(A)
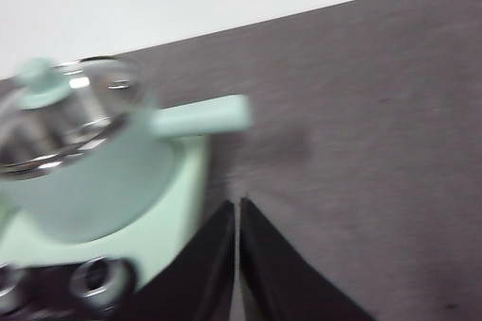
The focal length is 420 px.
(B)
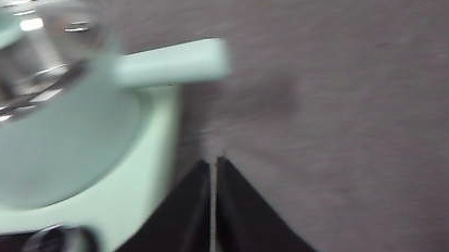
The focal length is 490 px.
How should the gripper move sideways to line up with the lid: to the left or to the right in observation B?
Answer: Left.
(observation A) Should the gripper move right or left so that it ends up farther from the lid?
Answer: Right.
